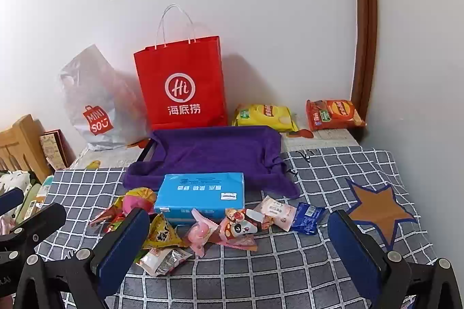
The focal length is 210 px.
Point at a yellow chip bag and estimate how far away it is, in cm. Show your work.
Position in the image: (275, 116)
Edge pixels: (235, 114), (292, 120)
Size in pixels = √((292 − 235)² + (120 − 114)²) = 57 px
Real size ≈ 17.1 cm
Depth = focal length × real size ÷ size in pixels = 210 × 17.1 ÷ 57 = 63.0 cm
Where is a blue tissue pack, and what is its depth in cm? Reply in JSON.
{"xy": [210, 194], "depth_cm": 34.8}
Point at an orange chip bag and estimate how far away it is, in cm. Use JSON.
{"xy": [336, 113], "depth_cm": 61.1}
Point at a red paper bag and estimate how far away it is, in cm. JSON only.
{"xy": [180, 75], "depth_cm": 50.8}
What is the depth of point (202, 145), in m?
0.567
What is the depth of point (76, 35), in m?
0.503
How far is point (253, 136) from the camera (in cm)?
57.0
